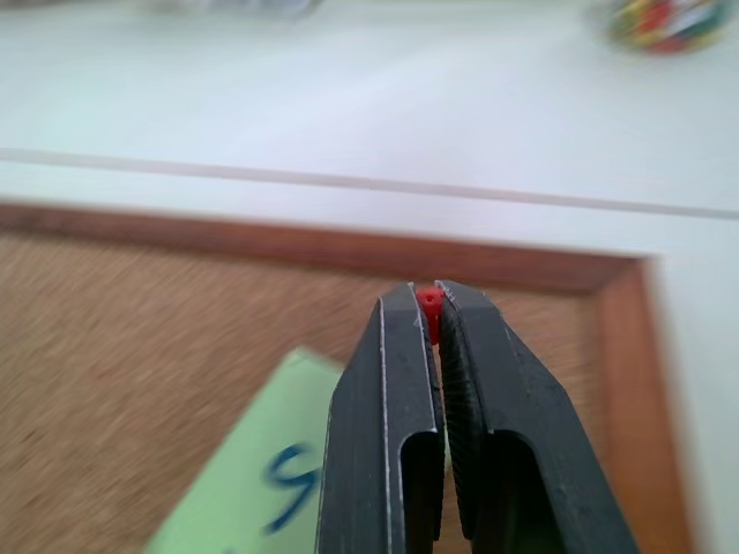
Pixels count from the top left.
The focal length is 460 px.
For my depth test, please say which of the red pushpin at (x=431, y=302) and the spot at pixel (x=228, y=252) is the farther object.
the spot at pixel (x=228, y=252)
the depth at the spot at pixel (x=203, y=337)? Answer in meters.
~0.145 meters
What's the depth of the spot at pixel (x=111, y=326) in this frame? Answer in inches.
~6.0 inches
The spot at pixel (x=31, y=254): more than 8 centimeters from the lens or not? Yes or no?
yes
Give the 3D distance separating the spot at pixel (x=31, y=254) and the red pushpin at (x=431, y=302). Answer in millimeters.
~174 millimeters
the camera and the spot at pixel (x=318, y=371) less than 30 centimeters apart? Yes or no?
yes
